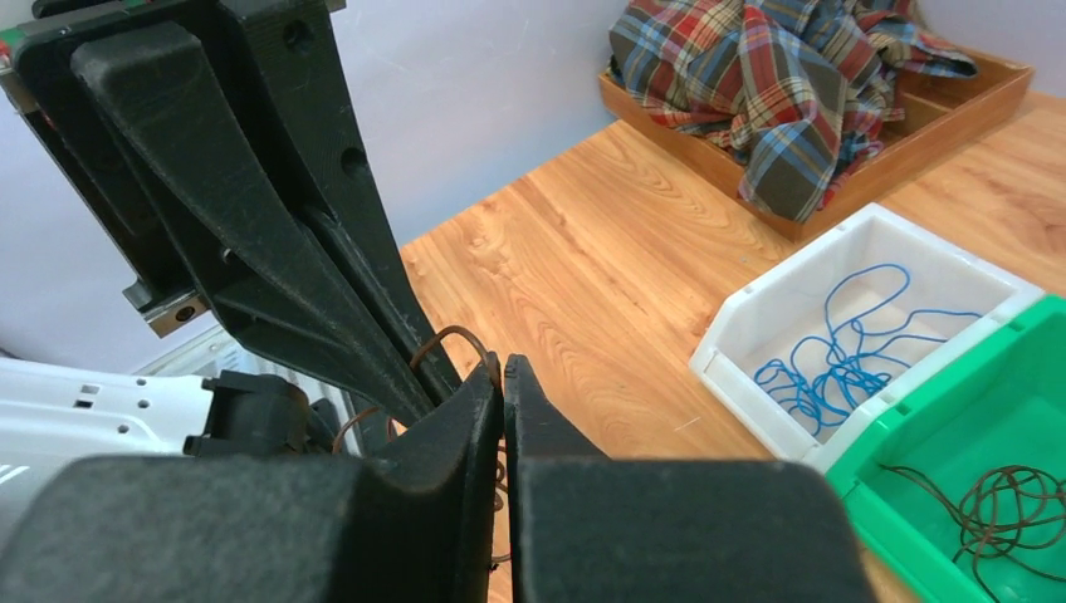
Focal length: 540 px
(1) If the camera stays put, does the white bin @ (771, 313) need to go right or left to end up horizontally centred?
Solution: left
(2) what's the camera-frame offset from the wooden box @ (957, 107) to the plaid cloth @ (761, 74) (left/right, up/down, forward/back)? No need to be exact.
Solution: left by 192 mm; up by 15 mm; back by 32 mm
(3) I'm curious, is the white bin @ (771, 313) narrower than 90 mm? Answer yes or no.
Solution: no
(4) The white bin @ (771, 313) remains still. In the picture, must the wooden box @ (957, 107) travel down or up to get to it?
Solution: down
